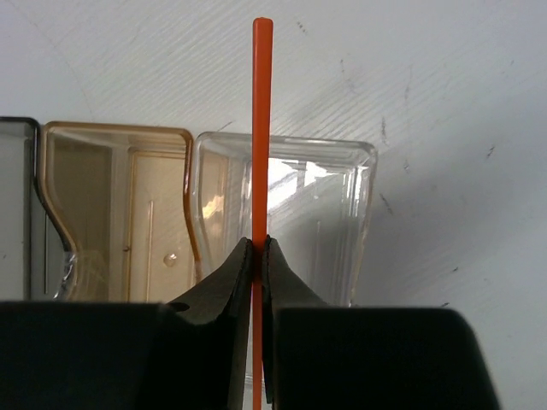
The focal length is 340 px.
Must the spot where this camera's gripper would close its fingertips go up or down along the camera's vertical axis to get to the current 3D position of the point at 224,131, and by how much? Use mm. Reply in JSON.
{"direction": "up", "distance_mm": 67}

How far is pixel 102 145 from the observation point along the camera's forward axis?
20.8 cm

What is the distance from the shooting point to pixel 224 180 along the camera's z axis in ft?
0.679

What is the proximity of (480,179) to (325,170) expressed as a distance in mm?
88

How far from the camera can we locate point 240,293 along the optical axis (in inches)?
3.69

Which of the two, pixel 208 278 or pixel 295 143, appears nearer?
pixel 208 278

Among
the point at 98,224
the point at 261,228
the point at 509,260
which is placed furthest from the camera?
the point at 98,224

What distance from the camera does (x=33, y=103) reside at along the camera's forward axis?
0.238 meters

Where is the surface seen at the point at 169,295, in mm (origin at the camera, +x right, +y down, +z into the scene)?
(-71, 59, 229)

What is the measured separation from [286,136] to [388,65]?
0.071 metres

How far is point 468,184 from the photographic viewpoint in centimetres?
18.9

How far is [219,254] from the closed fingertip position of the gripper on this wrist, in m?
0.055

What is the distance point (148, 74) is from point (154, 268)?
5.13 inches

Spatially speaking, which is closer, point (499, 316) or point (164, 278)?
point (499, 316)

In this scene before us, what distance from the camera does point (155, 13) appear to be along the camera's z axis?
21.6cm

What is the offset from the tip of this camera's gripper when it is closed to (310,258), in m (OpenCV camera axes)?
(0.029, 0.013, 0.059)

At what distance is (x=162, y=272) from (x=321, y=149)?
0.134 meters

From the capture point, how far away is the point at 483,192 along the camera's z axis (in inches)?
7.39

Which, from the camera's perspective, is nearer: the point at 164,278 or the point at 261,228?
the point at 261,228

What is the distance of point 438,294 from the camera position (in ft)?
0.645

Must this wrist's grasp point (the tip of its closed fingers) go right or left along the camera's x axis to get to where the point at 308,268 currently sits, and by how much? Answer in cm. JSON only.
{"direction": "right", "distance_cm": 2.8}

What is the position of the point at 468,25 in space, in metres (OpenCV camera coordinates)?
(0.108, -0.102, 0.183)

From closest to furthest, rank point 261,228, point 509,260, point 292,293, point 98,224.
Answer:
1. point 292,293
2. point 261,228
3. point 509,260
4. point 98,224

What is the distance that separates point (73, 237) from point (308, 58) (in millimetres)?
172

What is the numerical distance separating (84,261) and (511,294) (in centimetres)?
25.0

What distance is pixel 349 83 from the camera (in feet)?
0.646

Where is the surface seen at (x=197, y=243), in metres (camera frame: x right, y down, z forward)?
(-0.037, 0.016, 0.164)
